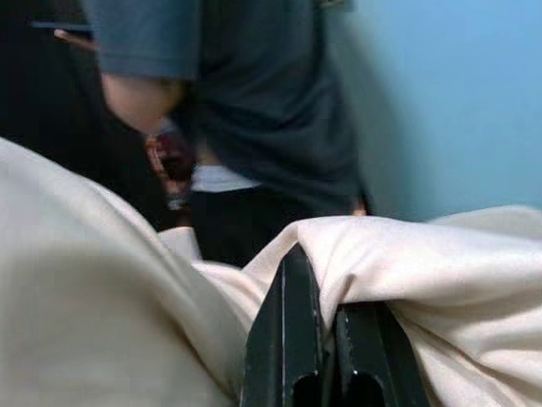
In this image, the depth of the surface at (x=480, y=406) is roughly 7.6 centimetres.
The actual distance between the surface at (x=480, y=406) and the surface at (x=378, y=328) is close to 2.7 centimetres.
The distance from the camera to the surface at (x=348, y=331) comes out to 7.3 centimetres.
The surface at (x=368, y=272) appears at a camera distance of 7.8 centimetres.
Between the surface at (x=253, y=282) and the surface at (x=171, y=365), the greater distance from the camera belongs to the surface at (x=253, y=282).
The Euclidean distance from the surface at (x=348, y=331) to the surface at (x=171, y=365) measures 3.4 centimetres.
